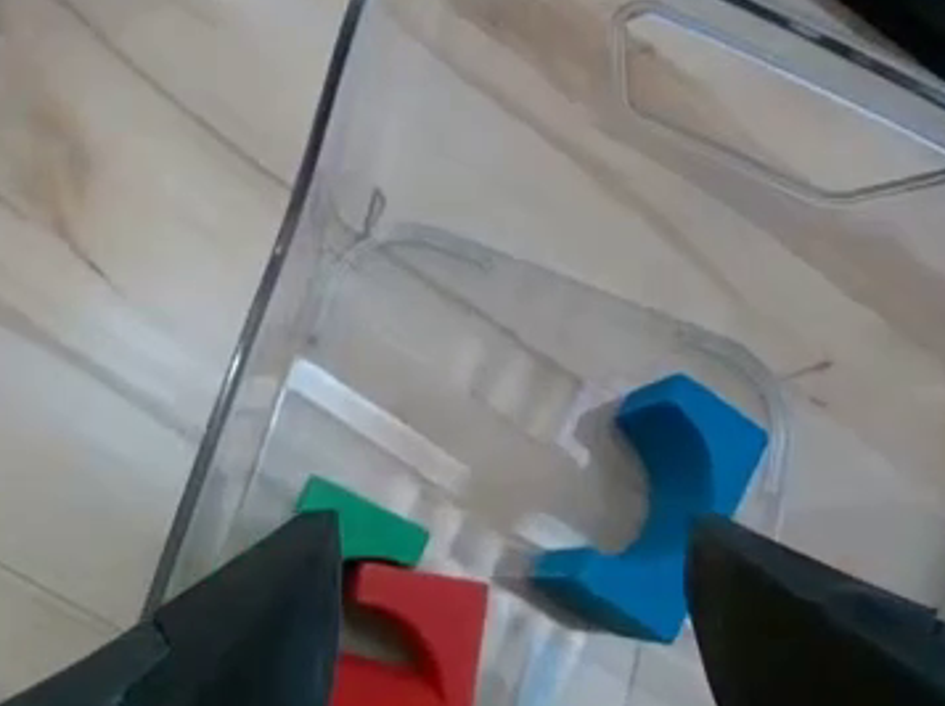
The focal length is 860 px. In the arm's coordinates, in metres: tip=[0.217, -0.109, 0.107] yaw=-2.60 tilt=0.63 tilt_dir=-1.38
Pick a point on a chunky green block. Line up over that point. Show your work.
Chunky green block: at (385, 538)
Where the gripper would land: (404, 568)
Offset right in the picture ≈ -0.004 m
Offset up in the picture ≈ 0.007 m
Picture right, in the arm's axes = (cos(yaw), sin(yaw)) = (cos(-2.60), sin(-2.60)) = (-0.857, -0.516)
Picture up, in the arm's axes = (-sin(yaw), cos(yaw)) = (0.516, -0.857)
Move = offset right · picture right + offset up · picture up = -0.004 · (-0.857, -0.516) + 0.007 · (0.516, -0.857) = (0.007, -0.004) m
Goal = tip + move = (0.217, -0.109) + (0.007, -0.004) = (0.224, -0.113) m
Distance to move = √(0.007² + (-0.004)²) = 0.008 m
Lined up already (within 0.02 m)? 0.008 < 0.02, so yes
